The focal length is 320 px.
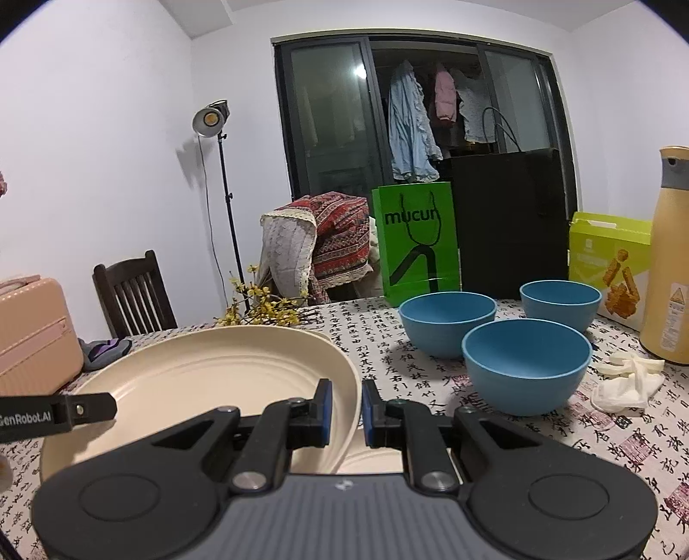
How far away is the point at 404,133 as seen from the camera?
2.583 m

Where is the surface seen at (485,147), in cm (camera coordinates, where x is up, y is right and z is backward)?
(170.8, 146.5, -280.2)

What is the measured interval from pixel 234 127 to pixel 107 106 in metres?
1.052

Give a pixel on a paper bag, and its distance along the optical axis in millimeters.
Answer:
[415, 245], 714 millimeters

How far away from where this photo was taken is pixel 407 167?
2676 mm

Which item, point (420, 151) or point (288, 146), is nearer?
point (288, 146)

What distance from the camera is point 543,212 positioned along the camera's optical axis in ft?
1.898

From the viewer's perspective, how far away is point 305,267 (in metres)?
1.157

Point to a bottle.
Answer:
[670, 258]

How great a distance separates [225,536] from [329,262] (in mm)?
1288

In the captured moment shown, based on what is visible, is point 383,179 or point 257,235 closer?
point 257,235

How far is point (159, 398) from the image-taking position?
18.5 centimetres

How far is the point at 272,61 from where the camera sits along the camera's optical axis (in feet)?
5.699

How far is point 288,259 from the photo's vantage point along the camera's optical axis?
3.960ft

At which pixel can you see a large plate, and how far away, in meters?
(206,379), 0.201 meters

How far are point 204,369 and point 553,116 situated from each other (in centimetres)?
316.5

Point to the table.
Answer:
(430, 374)

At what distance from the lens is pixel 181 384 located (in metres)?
0.197

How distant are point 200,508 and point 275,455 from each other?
0.023 m

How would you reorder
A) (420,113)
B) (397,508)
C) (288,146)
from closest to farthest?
(397,508), (288,146), (420,113)

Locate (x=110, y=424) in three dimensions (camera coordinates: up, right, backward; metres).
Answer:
(-0.077, -0.160, -0.164)
